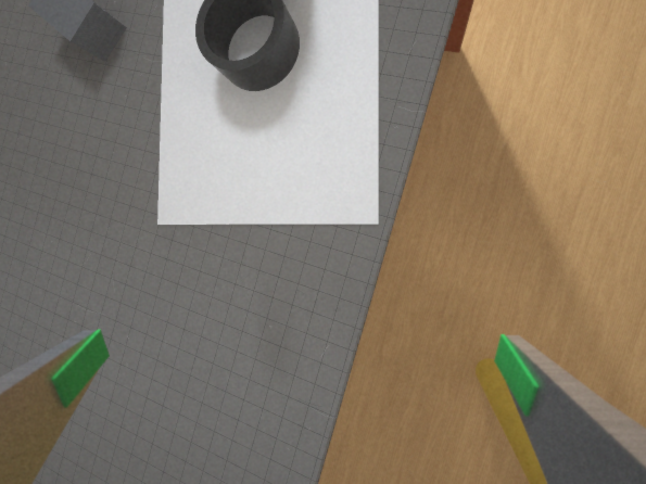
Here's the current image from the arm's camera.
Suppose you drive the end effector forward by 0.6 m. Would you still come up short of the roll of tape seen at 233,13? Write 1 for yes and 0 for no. 0
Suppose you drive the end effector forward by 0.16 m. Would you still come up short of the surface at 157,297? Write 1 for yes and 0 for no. 1
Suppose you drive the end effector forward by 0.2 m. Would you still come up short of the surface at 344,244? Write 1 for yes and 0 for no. 1
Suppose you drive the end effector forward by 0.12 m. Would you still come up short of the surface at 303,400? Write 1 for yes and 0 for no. 1
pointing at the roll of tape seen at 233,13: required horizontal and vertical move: Slide 0.100 m to the left and 0.135 m up.
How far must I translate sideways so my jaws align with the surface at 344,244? Roughly 0.022 m to the right.
